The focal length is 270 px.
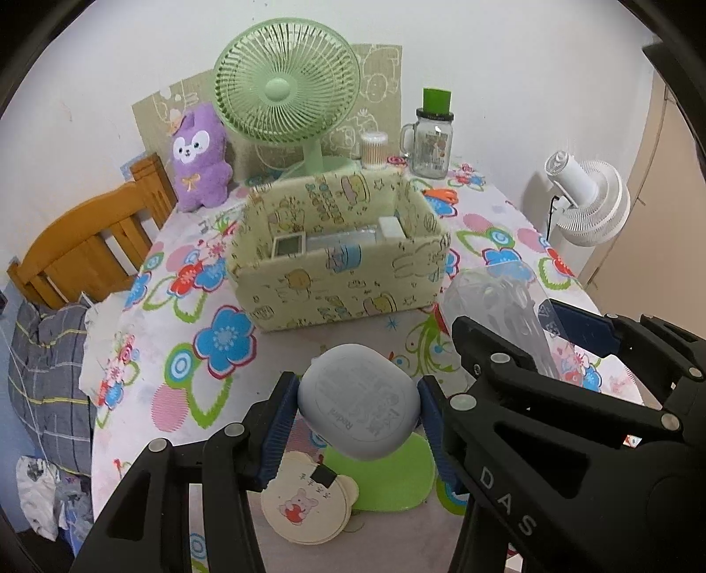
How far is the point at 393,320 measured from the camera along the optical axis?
11.34 inches

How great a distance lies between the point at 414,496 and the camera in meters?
0.175

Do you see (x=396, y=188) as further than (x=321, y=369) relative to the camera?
Yes

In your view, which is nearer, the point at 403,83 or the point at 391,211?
the point at 391,211

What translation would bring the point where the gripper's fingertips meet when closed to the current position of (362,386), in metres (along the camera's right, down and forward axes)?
(0.003, -0.003, -0.023)

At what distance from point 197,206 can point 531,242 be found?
0.638 meters

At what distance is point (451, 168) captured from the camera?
528mm

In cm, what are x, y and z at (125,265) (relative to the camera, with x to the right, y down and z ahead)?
(-71.7, -13.3, 60.7)

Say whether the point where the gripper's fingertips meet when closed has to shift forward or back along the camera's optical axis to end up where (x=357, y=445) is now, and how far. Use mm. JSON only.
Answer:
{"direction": "back", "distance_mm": 33}

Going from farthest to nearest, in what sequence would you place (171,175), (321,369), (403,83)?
(171,175)
(403,83)
(321,369)

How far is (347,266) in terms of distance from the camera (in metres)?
0.218

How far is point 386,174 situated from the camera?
311mm

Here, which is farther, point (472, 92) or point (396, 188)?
point (472, 92)

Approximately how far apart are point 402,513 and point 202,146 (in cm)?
62.5

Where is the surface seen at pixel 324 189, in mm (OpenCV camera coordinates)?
(-40, -148, 312)

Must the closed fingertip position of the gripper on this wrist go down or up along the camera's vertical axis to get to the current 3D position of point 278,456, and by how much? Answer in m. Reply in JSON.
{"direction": "down", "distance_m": 0.017}

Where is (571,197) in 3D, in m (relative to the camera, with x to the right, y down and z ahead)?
(0.592, -0.306, 0.525)

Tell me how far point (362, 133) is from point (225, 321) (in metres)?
0.501

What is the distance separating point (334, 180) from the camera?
307mm

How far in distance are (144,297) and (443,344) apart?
0.432 metres

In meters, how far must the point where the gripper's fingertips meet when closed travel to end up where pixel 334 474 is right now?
0.106

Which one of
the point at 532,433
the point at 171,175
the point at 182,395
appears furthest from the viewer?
the point at 171,175

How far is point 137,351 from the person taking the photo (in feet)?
0.892

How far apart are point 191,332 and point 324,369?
0.259 metres

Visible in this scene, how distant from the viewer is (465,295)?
0.139 m

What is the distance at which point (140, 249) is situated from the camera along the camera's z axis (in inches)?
22.48

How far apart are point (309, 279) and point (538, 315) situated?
0.172 m
